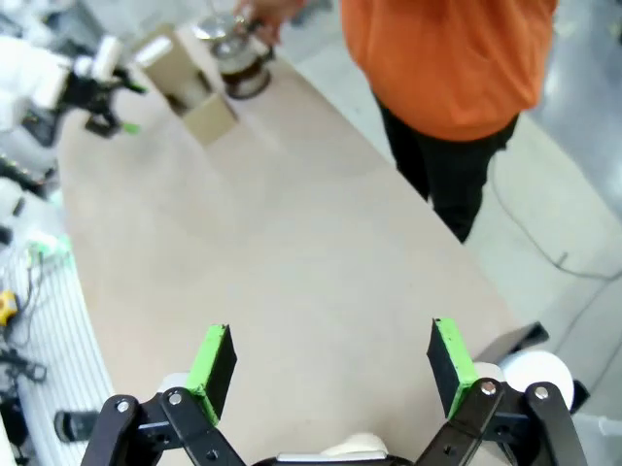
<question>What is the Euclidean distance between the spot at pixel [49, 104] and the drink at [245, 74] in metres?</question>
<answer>0.364 metres</answer>
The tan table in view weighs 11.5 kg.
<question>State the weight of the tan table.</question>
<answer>11.5 kg</answer>
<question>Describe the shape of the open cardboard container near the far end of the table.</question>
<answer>Rectangular box</answer>
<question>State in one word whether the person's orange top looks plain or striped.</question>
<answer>Plain</answer>
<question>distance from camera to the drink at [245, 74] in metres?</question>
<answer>0.616 metres</answer>
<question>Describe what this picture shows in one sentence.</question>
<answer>A robot gripper with green-edged fingers is over a mostly empty tan table, while a person in an orange top holds a glass pitcher of dark liquid beside an open cardboard box.</answer>
